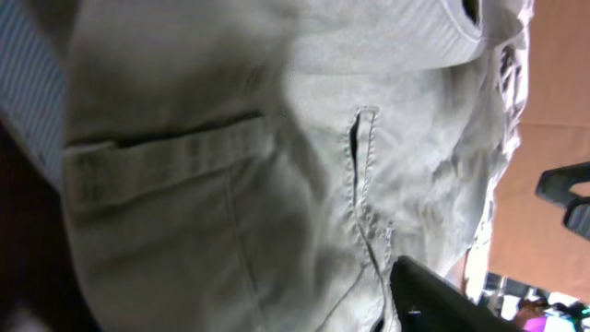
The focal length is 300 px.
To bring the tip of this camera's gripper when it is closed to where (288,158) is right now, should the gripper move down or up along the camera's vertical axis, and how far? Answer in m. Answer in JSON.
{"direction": "up", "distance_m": 0.037}

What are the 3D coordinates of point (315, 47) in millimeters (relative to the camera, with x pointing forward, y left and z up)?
(108, -7, 43)

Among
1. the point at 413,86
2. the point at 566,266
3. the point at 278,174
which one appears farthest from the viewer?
the point at 566,266

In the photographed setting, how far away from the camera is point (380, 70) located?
14.6cm

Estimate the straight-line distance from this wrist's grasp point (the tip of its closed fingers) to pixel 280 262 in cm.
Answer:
1.4

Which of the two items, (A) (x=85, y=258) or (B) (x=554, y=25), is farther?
(B) (x=554, y=25)

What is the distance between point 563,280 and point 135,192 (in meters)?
0.924

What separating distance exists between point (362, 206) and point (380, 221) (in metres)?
0.024

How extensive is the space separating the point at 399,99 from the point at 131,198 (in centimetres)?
14.2

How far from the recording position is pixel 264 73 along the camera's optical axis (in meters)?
0.098

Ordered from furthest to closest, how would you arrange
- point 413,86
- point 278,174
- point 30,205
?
point 413,86
point 278,174
point 30,205

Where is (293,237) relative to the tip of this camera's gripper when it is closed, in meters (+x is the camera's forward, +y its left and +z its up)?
(0.018, 0.000, 0.007)

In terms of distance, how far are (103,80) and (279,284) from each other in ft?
0.274

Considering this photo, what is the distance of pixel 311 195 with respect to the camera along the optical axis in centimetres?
12.1

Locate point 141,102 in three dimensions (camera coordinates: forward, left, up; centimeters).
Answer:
(7.4, 3.9, 1.6)

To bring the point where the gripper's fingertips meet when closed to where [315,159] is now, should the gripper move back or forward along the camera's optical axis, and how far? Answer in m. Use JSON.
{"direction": "forward", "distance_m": 0.027}

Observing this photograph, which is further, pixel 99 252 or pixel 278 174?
pixel 278 174

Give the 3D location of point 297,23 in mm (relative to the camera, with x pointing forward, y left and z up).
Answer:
(99, 0, 47)

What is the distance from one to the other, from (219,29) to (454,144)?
9.29 inches

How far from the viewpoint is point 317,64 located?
0.113 m

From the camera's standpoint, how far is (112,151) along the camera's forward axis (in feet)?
0.226

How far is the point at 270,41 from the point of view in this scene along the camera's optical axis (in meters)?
0.095

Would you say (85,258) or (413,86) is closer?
(85,258)

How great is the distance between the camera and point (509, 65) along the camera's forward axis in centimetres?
43.1

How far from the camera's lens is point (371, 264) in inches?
6.18

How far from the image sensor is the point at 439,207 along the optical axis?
9.16 inches
